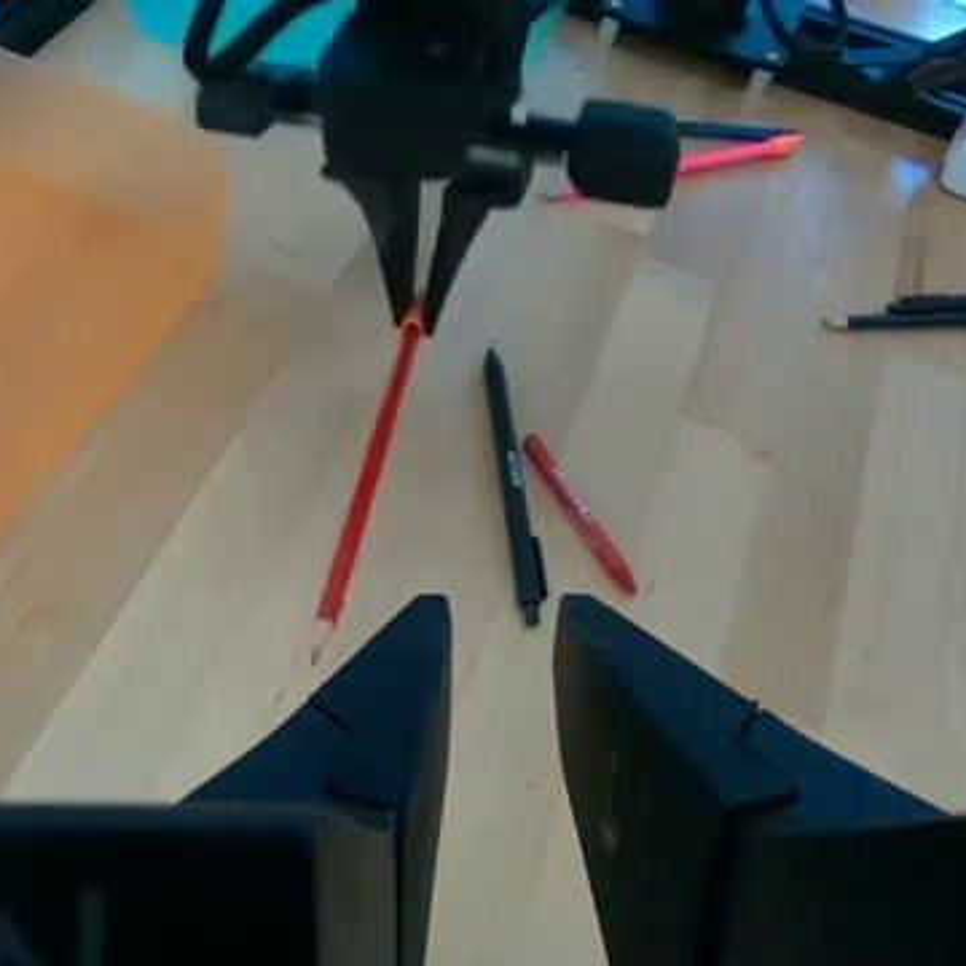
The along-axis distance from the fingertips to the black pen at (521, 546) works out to 25.2 centimetres.
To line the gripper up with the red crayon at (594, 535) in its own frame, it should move 6.4 centimetres right and 9.5 centimetres down.
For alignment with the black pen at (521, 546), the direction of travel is right.
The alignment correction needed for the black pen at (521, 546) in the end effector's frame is 3.0 centimetres right and 9.6 centimetres down.
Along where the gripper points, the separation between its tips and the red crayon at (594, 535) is 26.2 centimetres.
